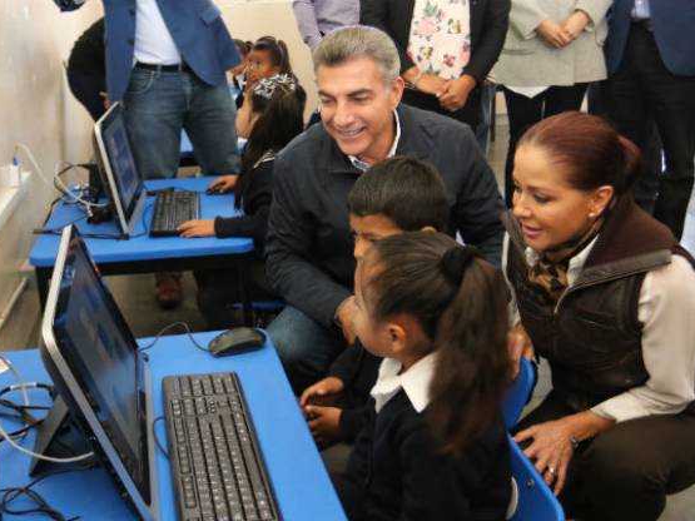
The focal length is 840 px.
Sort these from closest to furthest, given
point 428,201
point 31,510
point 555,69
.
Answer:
point 31,510
point 428,201
point 555,69

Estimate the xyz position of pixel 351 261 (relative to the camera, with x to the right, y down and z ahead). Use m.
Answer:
(0.01, 0.00, 2.28)

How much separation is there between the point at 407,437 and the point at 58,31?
3.90 metres

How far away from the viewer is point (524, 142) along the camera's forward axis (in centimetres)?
183

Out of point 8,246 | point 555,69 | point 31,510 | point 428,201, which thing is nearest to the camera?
point 31,510

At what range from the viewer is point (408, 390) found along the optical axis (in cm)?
136

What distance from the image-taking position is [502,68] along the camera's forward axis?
3618 mm

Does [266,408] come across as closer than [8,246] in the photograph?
Yes

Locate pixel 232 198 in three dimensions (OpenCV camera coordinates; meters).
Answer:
(-0.41, -0.22, 3.02)

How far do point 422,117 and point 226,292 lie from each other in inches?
35.8

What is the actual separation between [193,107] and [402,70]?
861 mm

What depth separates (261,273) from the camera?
2689mm

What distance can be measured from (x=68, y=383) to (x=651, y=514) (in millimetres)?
1285

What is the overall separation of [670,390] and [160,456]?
1.04 m

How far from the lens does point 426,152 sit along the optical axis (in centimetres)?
226

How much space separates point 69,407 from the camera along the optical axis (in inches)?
44.1

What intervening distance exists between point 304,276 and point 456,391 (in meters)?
1.04

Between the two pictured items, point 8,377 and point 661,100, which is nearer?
point 8,377

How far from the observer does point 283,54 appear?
14.6 ft

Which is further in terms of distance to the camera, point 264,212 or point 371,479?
point 264,212

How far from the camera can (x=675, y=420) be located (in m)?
1.79

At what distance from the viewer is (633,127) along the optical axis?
3.61 m

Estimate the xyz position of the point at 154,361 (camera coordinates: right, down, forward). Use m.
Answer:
(-0.40, 0.21, 1.76)
